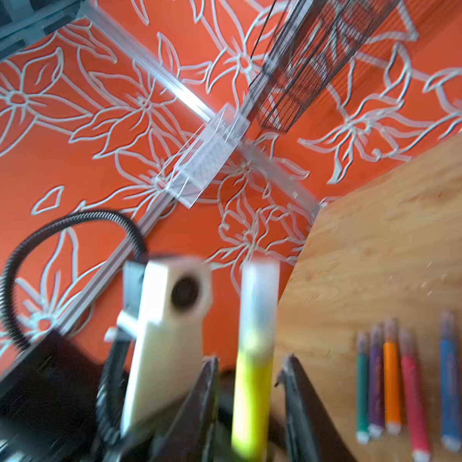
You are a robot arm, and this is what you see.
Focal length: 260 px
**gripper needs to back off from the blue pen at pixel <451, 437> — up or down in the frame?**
Up.

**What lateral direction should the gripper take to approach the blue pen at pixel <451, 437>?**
Right.

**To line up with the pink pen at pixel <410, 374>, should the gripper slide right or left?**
Right.

